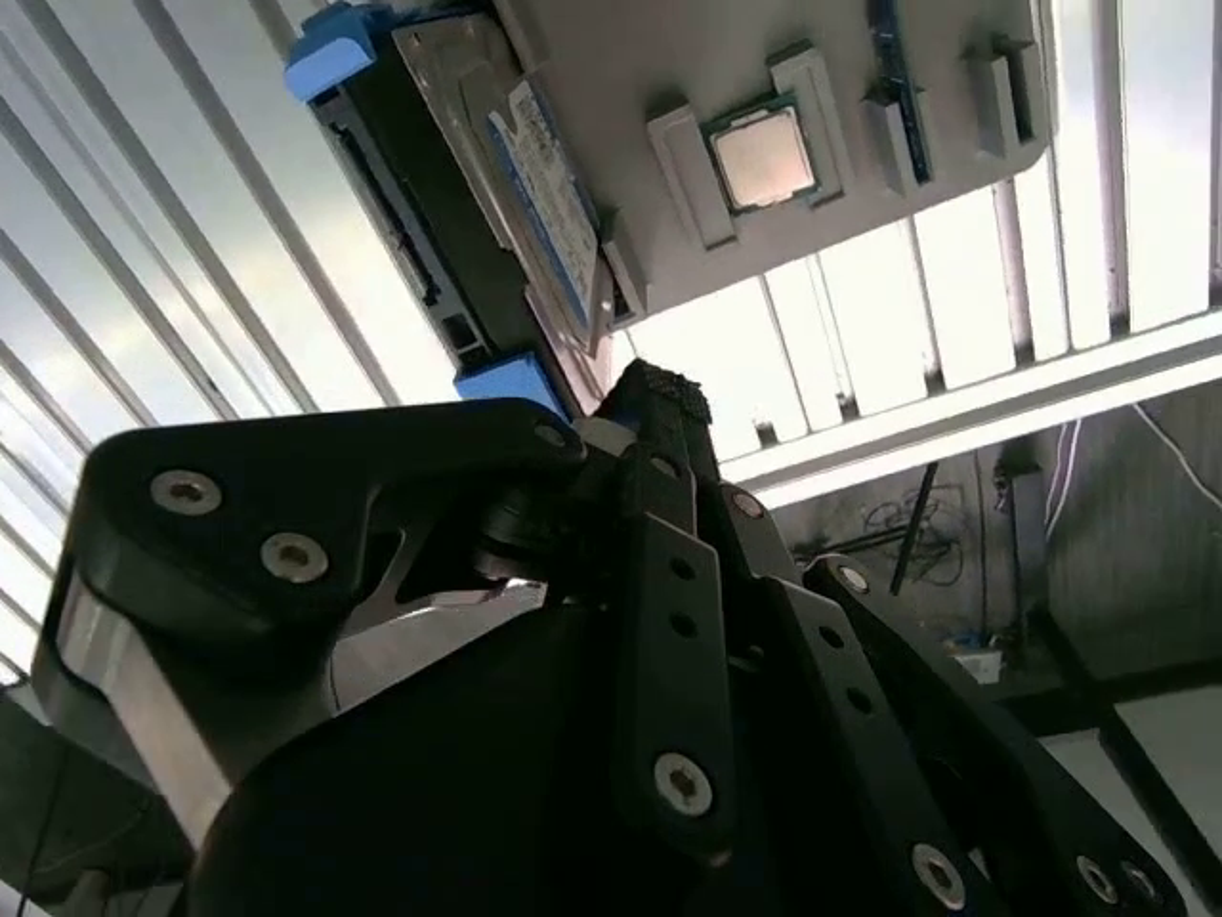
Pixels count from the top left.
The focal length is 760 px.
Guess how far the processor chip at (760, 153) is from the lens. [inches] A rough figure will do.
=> 11
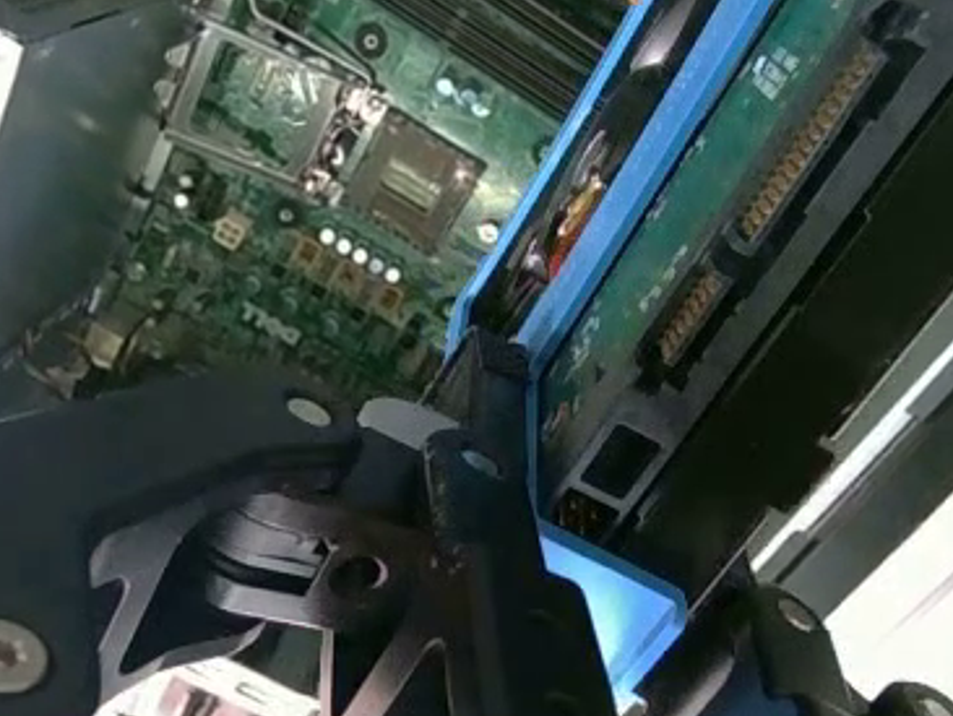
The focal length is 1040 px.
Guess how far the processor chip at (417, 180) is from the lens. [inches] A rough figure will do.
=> 16
